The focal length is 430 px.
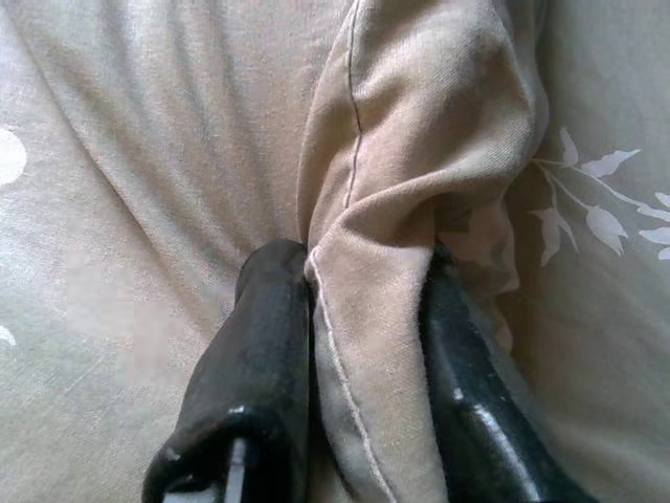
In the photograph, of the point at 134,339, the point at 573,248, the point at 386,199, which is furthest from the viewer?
the point at 573,248

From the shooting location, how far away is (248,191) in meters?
0.098

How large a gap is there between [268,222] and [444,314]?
0.052 m

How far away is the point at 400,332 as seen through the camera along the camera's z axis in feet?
0.200

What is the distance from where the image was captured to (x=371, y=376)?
0.199 feet

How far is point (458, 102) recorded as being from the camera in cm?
7.3

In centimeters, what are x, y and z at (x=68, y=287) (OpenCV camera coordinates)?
(-6.0, 1.0, 9.3)

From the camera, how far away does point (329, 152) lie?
86 mm

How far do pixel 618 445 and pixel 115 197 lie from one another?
0.183 meters

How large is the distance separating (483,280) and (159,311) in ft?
0.255

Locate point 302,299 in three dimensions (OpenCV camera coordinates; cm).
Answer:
(-0.6, 0.9, 6.9)

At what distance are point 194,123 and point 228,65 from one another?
0.051 ft

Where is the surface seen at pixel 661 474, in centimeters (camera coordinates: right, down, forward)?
(11.3, 8.0, 14.5)

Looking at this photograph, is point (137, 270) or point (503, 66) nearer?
point (503, 66)

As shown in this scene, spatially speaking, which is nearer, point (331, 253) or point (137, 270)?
point (331, 253)

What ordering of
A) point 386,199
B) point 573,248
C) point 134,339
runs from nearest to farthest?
1. point 386,199
2. point 134,339
3. point 573,248

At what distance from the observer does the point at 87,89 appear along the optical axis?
96mm

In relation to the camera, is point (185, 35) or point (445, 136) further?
point (185, 35)

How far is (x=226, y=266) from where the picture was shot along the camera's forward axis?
0.319 feet

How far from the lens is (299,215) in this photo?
9.3 cm

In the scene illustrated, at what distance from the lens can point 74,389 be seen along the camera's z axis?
8.4 cm

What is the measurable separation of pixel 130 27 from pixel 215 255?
5.6 centimetres
